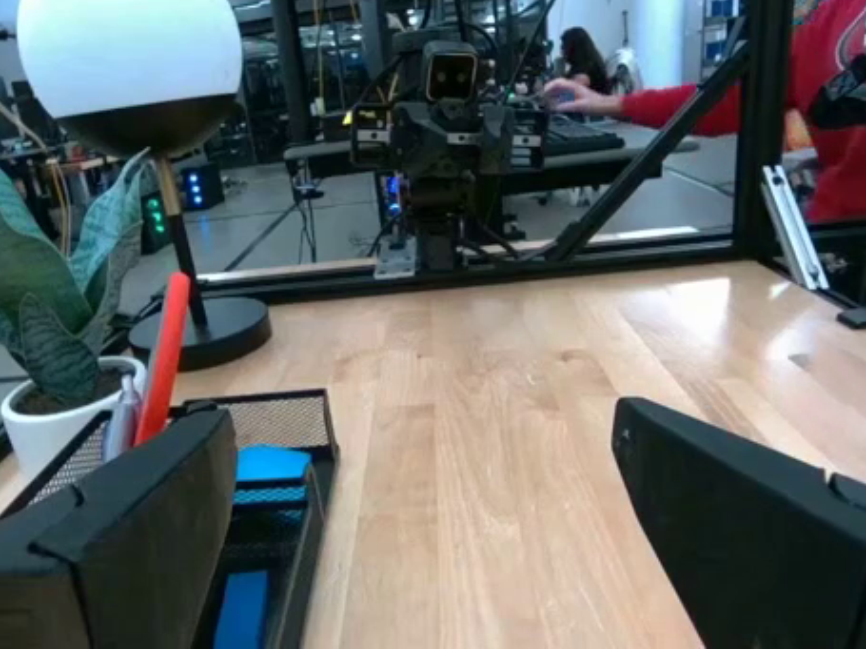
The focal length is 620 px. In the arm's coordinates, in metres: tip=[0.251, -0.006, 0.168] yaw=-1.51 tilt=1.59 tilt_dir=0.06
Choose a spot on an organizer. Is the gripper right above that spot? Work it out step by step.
Organizer: pixel (286, 421)
Where the gripper would land: below the picture
Gap right in the picture ≈ -0.087 m
Gap up in the picture ≈ 0.288 m
Picture right, in the arm's axes = (cos(yaw), sin(yaw)) = (cos(-1.51), sin(-1.51)) = (0.061, -0.998)
Picture up, in the arm's axes = (-sin(yaw), cos(yaw)) = (0.998, 0.061)
Move = gap right * picture right + gap up * picture up = -0.087 * (0.061, -0.998) + 0.288 * (0.998, 0.061) = (0.282, 0.104) m
Goal = tip + move = (0.251, -0.006) + (0.282, 0.104) = (0.533, 0.098) m
Length of the move = sqrt(0.282^2 + 0.104^2) = 0.301 m
Lined up (within 0.02 m)? 0.301 >= 0.02, so no
